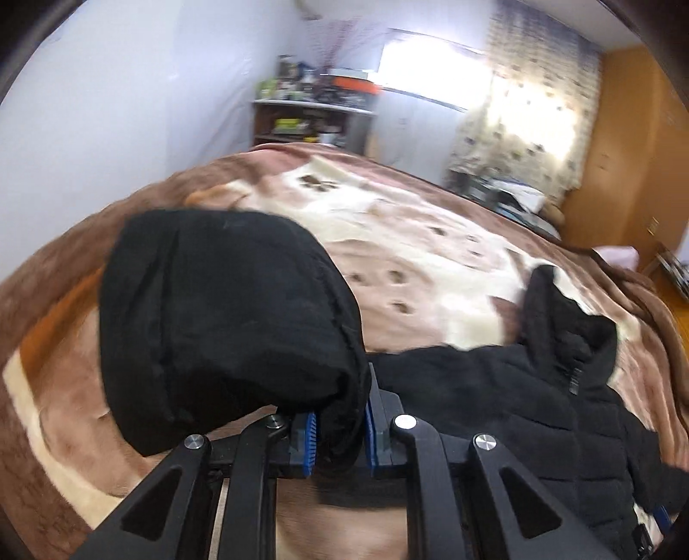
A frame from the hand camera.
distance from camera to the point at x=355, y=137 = 55.6 inches
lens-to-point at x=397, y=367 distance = 9.5 inches
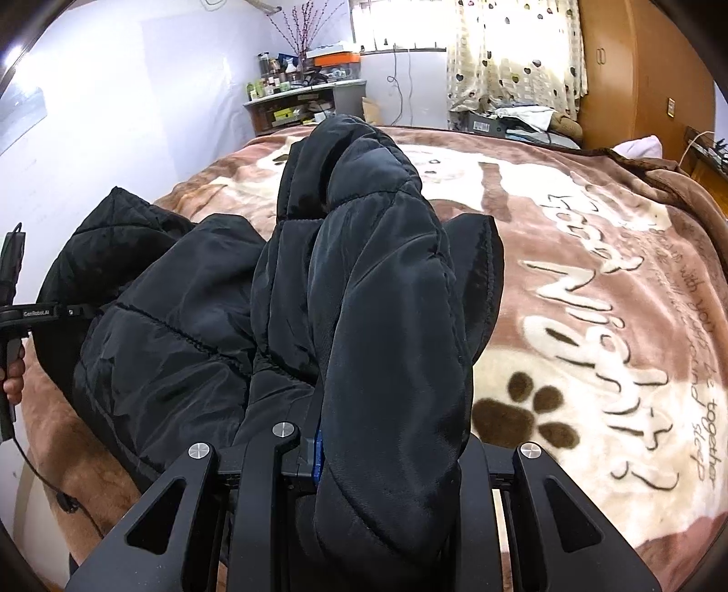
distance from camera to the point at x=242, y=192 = 25.8 inches
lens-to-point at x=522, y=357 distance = 11.1 inches
